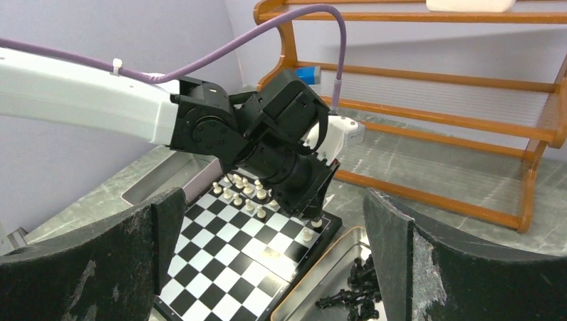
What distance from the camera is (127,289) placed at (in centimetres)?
9.6

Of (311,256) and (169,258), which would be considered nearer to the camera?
(169,258)

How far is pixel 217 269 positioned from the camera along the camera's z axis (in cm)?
49.5

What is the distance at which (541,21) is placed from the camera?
1.180 feet

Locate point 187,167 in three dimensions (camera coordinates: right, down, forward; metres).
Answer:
(-0.226, 0.017, 0.728)

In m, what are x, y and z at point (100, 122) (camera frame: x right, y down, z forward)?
(-0.168, -0.035, 0.282)

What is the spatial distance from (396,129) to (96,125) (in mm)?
591

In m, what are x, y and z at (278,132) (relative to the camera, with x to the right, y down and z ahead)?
(-0.006, -0.031, 0.346)

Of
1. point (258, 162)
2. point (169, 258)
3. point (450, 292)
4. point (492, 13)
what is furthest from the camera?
point (492, 13)

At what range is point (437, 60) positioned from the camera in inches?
23.47

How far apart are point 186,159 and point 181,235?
0.765 feet

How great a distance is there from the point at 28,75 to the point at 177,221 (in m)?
0.210

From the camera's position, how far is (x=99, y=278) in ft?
0.268

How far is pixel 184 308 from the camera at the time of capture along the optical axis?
45.5cm

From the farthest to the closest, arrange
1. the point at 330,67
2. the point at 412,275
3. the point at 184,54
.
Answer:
the point at 184,54, the point at 330,67, the point at 412,275

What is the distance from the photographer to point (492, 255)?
0.065 meters

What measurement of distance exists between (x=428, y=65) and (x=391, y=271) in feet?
1.989

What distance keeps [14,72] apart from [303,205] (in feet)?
1.075

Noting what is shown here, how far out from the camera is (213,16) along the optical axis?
87.8cm

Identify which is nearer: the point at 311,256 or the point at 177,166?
the point at 311,256

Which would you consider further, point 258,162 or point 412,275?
point 258,162

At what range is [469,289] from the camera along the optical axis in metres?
0.064

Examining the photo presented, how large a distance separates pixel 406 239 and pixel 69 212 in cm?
79.2
